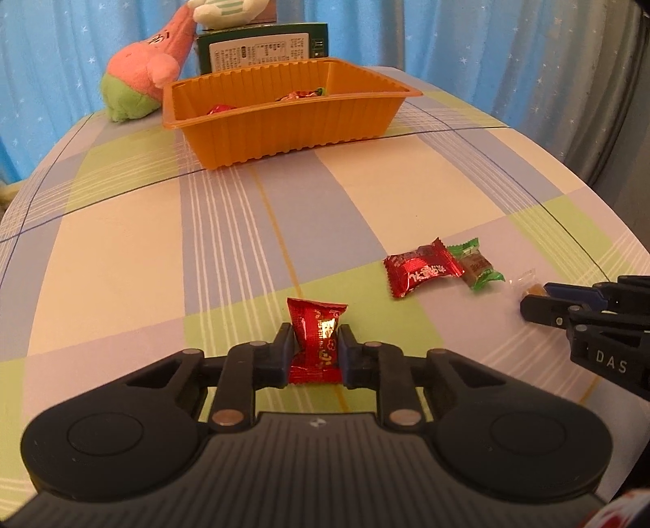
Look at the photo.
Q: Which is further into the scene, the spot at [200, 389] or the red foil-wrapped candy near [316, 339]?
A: the red foil-wrapped candy near [316, 339]
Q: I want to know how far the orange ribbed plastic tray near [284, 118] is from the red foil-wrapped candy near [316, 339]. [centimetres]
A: 20.4 cm
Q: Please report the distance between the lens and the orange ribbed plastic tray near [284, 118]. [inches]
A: 10.2 in
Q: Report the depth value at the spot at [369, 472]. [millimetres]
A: 44 mm
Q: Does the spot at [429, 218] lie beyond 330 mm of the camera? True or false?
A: false
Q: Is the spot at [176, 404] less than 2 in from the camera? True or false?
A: false
